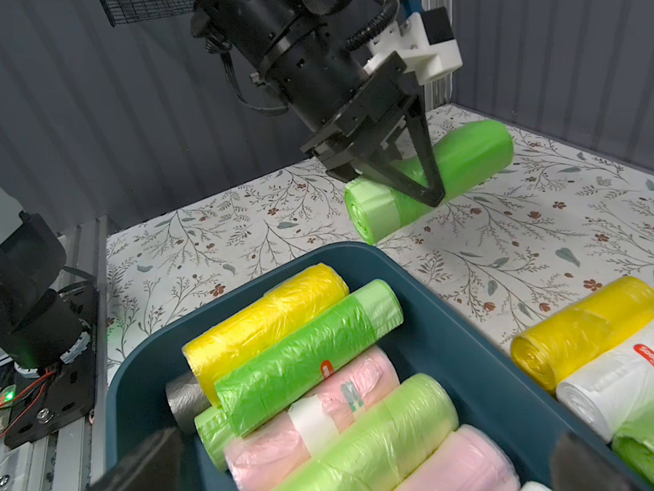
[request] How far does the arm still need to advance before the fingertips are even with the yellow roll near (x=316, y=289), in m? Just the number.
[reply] 0.201
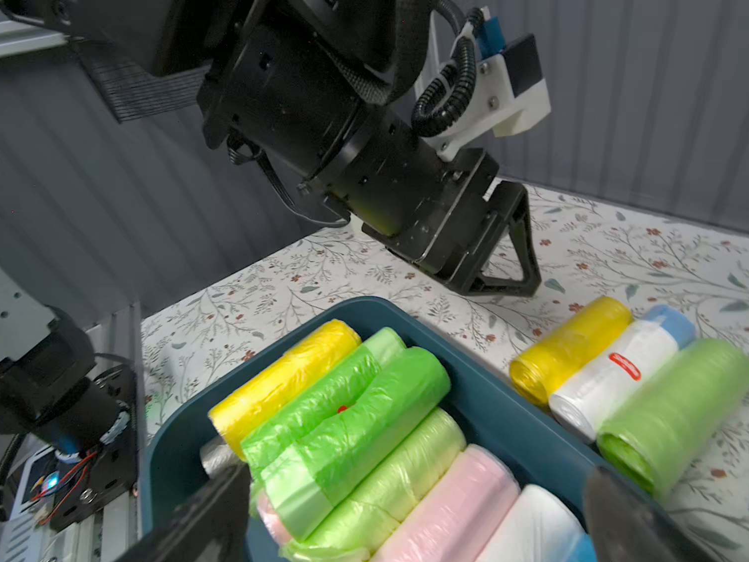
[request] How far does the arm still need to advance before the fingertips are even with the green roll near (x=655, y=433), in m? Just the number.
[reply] 0.108
